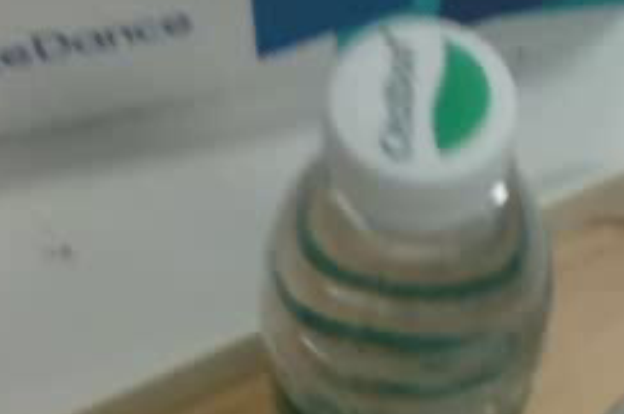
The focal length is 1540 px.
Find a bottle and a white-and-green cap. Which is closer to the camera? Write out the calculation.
Bottle: pixel (405, 300), depth ~ 27.6 cm
White-and-green cap: pixel (423, 95), depth ~ 25.0 cm
Compare the depths: 25.0 < 27.6
Answer: white-and-green cap
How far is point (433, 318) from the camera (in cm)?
28.0
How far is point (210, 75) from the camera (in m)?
0.444
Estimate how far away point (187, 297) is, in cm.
43.9
